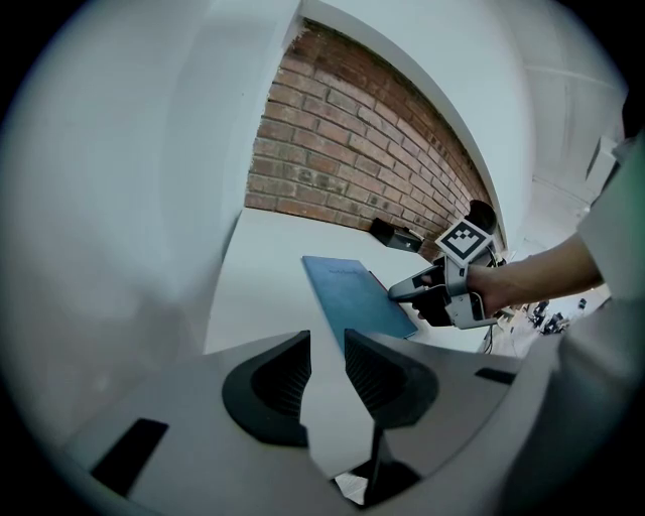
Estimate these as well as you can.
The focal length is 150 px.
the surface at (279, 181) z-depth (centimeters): 47.4
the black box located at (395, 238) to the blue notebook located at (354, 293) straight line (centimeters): 44.3
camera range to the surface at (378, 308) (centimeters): 24.9
